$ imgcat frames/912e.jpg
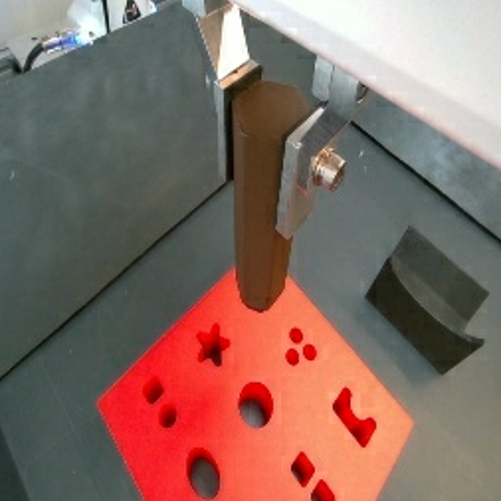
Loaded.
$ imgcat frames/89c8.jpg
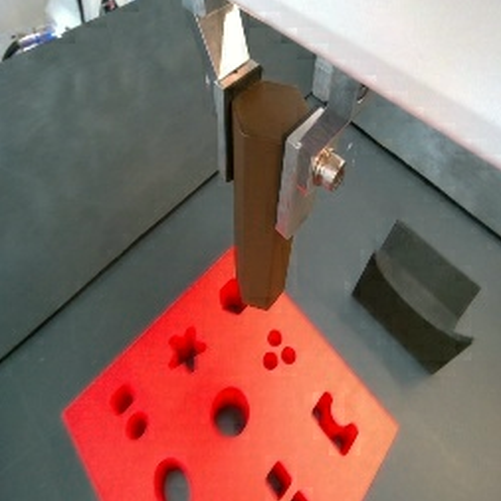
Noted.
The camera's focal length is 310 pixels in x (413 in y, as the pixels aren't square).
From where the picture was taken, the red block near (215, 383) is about 308 millimeters away.
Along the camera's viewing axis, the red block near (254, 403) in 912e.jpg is 359 millimeters out.
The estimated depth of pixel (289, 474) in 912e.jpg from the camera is 289 millimeters.
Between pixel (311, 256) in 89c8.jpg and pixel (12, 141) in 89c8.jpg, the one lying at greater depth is pixel (311, 256) in 89c8.jpg.
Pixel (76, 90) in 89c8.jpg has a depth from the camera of 373 millimeters.
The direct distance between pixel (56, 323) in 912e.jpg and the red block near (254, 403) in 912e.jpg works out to 252 millimeters.
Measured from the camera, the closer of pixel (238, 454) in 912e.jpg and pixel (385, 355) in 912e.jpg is pixel (238, 454) in 912e.jpg.
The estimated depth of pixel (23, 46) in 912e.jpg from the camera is 628 millimeters.
